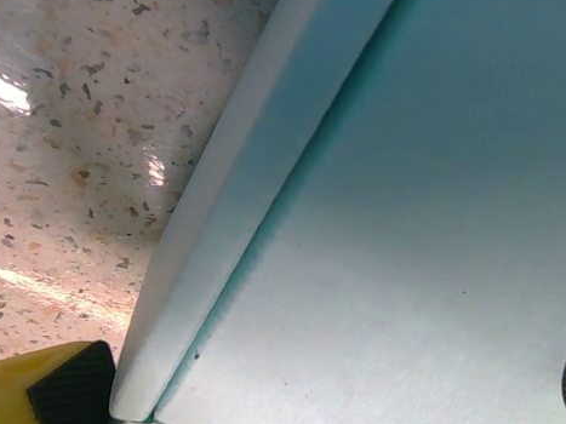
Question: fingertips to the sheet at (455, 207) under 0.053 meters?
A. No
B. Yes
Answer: B.

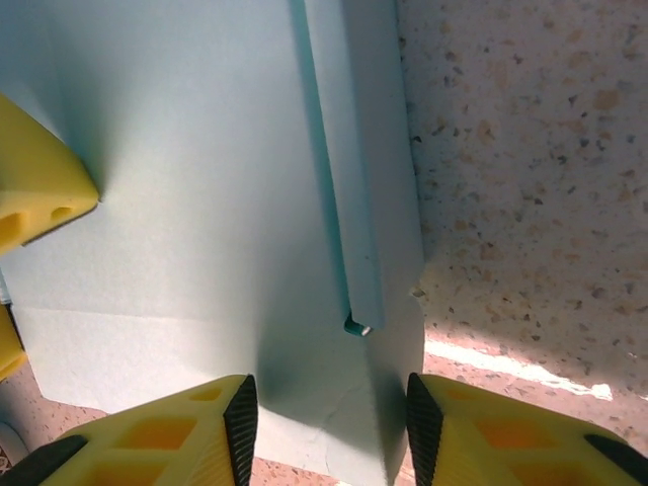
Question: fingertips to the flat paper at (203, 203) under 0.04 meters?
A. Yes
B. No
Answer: B.

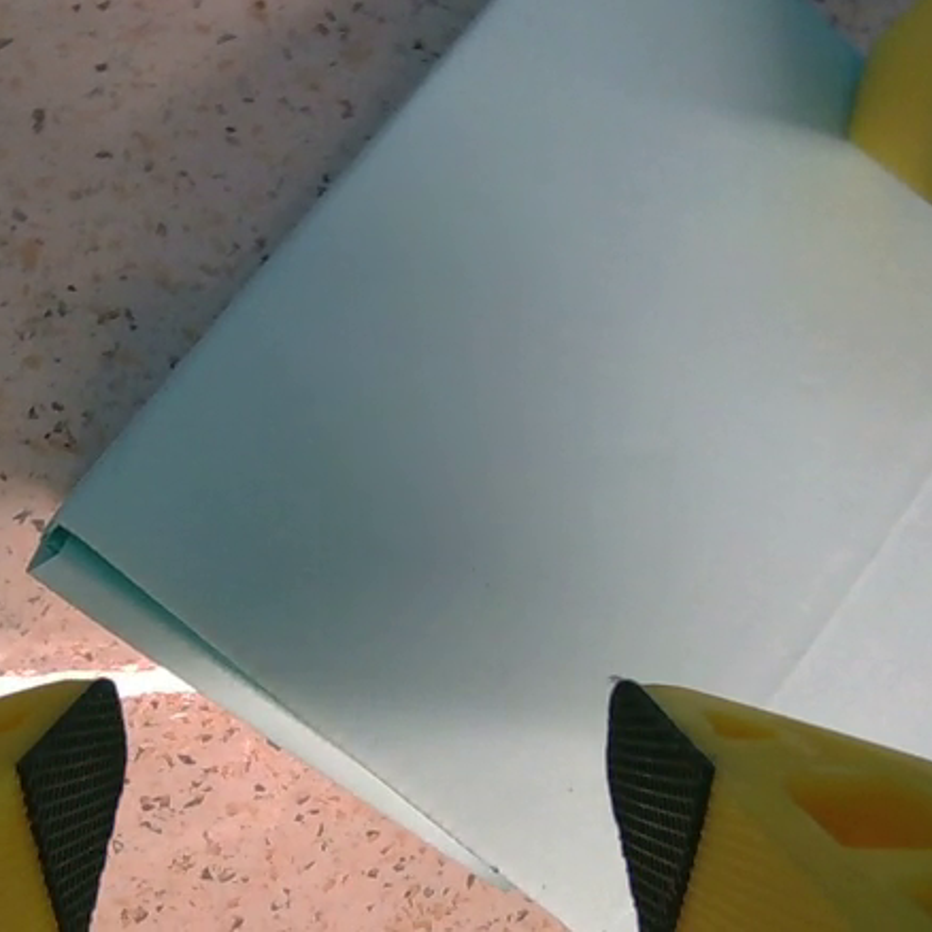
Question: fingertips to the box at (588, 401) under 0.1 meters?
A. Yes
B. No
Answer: A.

